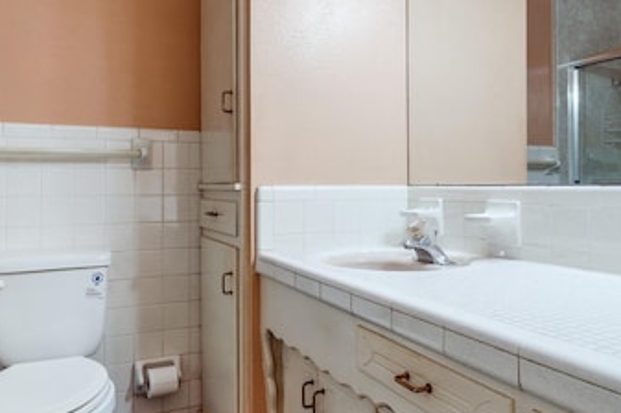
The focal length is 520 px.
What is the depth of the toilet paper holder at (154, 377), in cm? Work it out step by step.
Opposite edges: (134, 375), (181, 375)
True span ≈ 18.2 cm
Apparent span = 181 - 134 = 47 px
Depth = focal length · true span / apparent span = 520 · 18.2 / 47 = 201.4 cm
